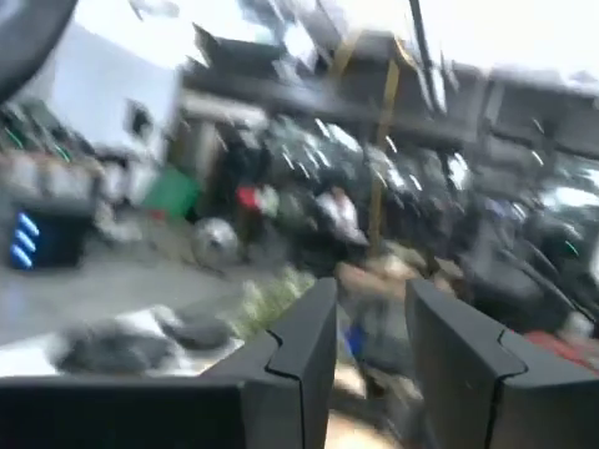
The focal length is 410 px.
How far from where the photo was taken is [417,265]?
2.306 meters

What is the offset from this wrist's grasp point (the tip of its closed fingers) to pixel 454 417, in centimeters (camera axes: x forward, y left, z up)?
(-3.6, -0.8, -1.6)

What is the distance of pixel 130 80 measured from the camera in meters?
4.396

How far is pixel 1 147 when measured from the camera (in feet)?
10.248

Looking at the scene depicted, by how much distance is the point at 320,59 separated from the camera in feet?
14.673

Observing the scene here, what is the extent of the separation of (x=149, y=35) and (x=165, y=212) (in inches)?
75.54

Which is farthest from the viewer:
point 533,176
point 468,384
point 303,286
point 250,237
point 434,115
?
point 250,237

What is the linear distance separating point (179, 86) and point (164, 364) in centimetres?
503.9

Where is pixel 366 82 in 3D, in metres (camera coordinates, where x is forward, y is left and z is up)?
(4.259, -0.717, 1.506)

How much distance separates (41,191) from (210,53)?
2477mm

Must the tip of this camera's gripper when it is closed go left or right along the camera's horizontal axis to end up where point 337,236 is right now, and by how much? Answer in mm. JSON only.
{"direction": "right", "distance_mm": 370}

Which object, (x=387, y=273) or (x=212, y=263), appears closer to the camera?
(x=387, y=273)

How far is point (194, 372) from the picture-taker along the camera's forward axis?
40.7 cm

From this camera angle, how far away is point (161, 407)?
37mm

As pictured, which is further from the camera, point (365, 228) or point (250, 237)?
point (250, 237)

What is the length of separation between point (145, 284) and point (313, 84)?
2691mm

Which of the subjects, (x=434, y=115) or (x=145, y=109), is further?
(x=145, y=109)

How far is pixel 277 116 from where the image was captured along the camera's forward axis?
14.865ft

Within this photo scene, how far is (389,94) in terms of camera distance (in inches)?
163.97

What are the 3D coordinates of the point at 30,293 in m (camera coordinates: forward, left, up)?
(2.734, 1.714, -0.445)

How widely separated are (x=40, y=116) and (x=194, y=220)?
1.737 m

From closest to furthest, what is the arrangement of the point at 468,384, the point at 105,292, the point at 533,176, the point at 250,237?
the point at 468,384
the point at 105,292
the point at 533,176
the point at 250,237

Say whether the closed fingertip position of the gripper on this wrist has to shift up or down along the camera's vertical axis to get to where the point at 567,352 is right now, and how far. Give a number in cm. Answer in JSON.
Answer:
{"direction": "down", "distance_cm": 54.9}

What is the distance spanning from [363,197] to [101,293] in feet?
7.972

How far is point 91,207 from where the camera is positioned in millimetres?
3422

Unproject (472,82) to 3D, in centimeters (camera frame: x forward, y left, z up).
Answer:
(392.5, -174.4, 142.9)

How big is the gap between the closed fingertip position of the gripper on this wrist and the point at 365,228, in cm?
392.3
